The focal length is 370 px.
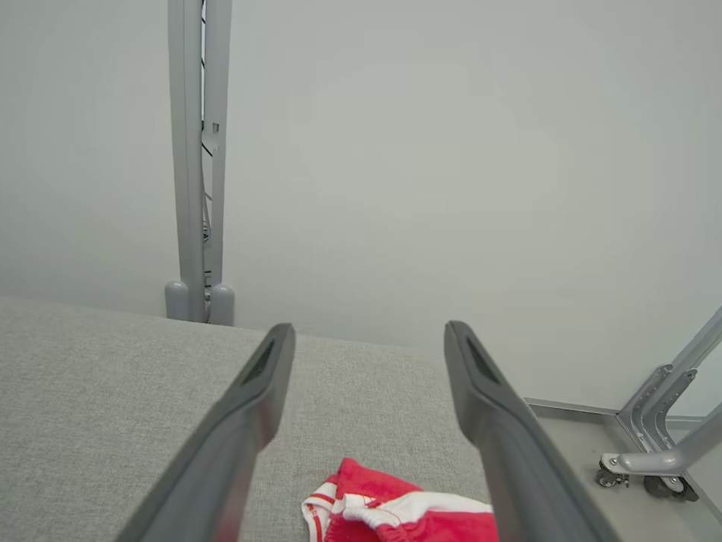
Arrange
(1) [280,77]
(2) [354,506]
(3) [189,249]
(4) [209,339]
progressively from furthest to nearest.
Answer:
1. (3) [189,249]
2. (1) [280,77]
3. (4) [209,339]
4. (2) [354,506]

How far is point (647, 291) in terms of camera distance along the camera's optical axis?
64.1 cm

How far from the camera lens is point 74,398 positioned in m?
0.26

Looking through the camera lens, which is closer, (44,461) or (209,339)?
(44,461)

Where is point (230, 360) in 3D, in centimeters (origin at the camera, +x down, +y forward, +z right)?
(8.3, 34.0, -12.1)

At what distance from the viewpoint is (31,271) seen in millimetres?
576

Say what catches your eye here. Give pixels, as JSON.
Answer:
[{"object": "garment", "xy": [371, 497]}]

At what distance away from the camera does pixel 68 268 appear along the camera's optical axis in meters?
0.58

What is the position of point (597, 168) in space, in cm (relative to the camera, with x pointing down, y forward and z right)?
(-15.0, 53.1, 34.6)

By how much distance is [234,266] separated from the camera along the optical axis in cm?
61.7

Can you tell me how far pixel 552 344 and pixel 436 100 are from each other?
19.97 inches

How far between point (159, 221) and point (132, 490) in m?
0.43

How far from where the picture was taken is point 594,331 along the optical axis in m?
0.69

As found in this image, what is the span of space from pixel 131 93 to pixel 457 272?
535 millimetres

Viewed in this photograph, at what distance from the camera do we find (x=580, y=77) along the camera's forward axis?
47.0cm

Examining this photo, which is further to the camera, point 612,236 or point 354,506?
point 612,236

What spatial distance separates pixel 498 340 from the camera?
0.70m

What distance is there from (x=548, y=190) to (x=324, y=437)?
476 millimetres
